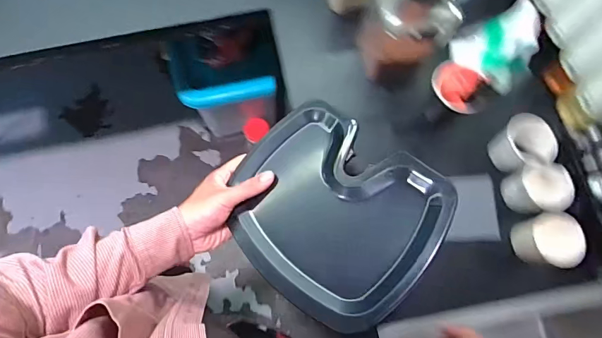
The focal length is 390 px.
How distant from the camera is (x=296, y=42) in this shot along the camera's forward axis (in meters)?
0.723

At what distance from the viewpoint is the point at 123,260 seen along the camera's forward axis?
405mm

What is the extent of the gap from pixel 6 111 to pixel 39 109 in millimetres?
137

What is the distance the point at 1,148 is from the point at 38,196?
0.308 metres

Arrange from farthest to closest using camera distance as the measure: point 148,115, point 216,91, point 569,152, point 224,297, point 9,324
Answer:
point 148,115
point 224,297
point 216,91
point 569,152
point 9,324

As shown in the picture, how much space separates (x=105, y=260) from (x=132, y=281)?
0.136ft

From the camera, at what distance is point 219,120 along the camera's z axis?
1.467 m

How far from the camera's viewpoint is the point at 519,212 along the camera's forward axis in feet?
2.166

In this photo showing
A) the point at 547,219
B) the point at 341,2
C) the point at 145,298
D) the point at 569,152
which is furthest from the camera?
the point at 341,2

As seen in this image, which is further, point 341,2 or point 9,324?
point 341,2

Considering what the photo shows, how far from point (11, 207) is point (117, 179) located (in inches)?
17.84

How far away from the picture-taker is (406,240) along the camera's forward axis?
0.397 m

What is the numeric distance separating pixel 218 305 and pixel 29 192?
0.933m

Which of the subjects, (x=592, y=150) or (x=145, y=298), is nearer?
(x=145, y=298)

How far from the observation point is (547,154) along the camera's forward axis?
0.631 meters

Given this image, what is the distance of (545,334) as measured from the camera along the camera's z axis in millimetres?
809

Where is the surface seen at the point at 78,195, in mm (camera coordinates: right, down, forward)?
(-931, 109, 1554)

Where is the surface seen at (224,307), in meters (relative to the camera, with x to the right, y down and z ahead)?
(-0.296, 0.532, 1.469)

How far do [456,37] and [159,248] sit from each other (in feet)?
2.070

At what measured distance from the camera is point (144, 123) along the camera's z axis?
166.8 cm

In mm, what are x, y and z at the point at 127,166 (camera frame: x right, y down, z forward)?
(-744, -12, 1610)

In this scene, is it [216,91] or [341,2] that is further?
[216,91]

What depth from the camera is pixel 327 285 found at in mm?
419
